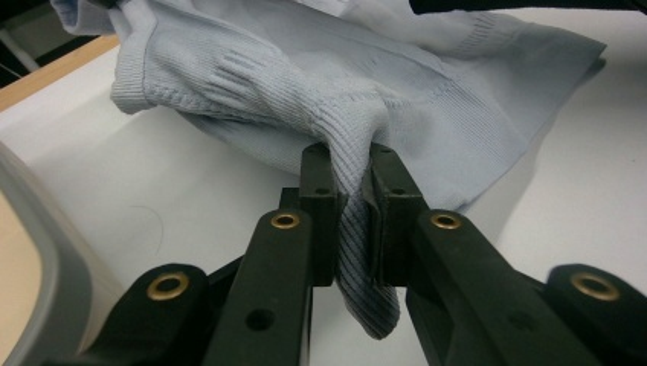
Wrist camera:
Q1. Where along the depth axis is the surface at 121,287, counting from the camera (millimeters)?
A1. 182 mm or so.

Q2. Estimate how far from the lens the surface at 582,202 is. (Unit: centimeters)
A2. It's roughly 18.1 cm from the lens.

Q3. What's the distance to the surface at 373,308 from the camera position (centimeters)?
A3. The surface at 373,308 sits about 9.2 cm away.

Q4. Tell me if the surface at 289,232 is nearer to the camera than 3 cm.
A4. No.

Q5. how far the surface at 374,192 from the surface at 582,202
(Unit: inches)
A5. Best guess: 6.2 in.

